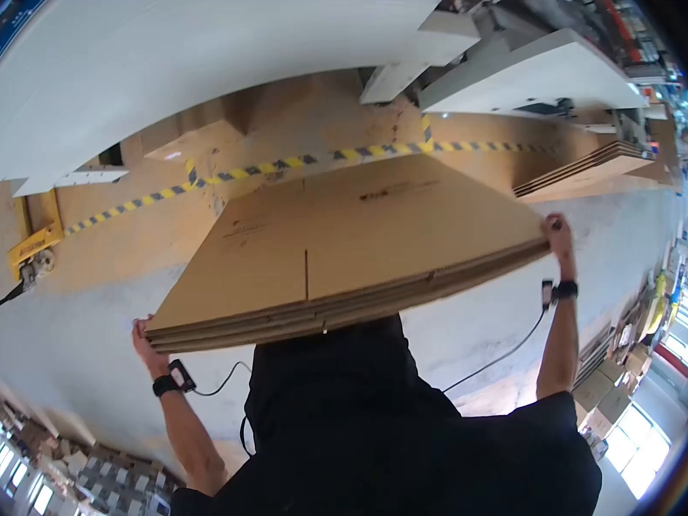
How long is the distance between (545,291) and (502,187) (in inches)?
33.39

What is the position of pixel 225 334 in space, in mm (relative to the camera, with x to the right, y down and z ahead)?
(-218, 145, 440)

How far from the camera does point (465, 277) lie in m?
0.467

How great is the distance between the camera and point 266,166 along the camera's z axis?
3.790 feet

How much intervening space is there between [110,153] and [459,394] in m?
2.785

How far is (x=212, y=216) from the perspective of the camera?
3.853ft

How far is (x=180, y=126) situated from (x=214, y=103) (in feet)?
0.479

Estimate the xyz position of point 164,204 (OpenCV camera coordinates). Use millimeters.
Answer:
(-912, -272, 1103)

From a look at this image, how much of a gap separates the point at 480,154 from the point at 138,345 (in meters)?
1.637

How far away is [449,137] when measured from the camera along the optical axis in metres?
1.344

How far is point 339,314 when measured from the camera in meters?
0.457

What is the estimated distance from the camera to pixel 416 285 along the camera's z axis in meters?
0.462

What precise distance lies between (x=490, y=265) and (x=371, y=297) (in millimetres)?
249

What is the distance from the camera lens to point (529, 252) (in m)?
0.465

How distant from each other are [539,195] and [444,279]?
1072 mm

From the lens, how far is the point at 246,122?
1074 millimetres

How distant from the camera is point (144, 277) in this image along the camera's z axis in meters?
1.182

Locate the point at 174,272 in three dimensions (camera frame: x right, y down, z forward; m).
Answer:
(-0.907, 0.083, 1.207)
